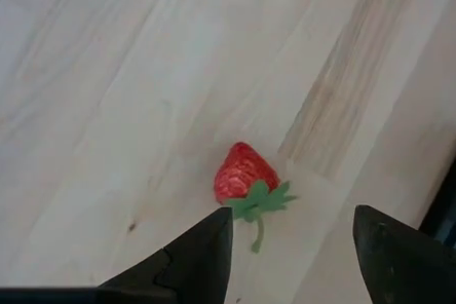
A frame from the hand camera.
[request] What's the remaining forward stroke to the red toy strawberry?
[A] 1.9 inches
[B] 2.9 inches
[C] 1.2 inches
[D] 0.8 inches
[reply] [C]
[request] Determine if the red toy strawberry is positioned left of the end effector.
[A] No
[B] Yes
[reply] [B]
